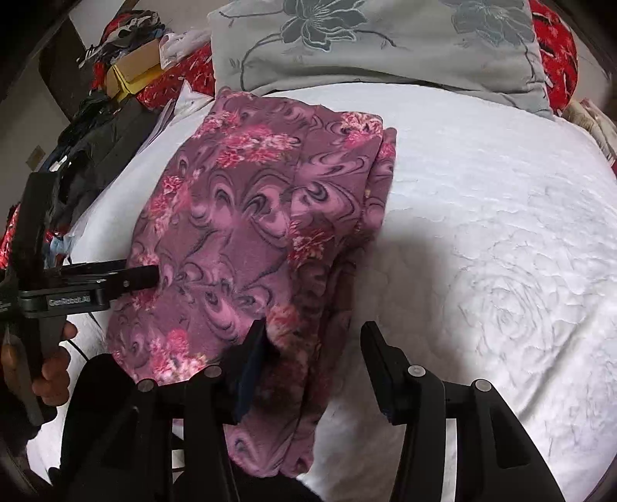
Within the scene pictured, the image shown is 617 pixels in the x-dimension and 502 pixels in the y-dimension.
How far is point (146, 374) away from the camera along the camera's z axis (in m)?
0.120

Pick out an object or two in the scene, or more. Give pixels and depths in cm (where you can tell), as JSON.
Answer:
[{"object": "grey flowered pillow", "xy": [378, 46]}, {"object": "white bedspread", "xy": [501, 251], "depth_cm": 11.6}]

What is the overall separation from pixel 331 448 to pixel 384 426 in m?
0.031

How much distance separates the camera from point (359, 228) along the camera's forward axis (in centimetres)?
13.4

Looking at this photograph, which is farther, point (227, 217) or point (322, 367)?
point (227, 217)

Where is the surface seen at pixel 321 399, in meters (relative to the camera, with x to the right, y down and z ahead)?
(0.005, 0.067, 0.102)

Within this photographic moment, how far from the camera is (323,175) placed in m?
0.134

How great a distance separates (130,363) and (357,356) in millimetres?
166

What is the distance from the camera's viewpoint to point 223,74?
33.4 centimetres

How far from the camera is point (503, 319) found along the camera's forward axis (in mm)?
99

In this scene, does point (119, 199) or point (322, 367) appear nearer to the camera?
point (322, 367)

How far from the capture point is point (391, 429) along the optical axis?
0.095m

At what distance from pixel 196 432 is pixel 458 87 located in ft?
1.349

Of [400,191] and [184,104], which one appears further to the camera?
[184,104]

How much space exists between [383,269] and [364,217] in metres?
0.034

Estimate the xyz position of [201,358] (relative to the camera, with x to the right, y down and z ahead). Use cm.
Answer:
(-5.9, 5.1, 10.9)

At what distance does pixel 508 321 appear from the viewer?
97 millimetres

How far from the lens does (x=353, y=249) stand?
0.455ft
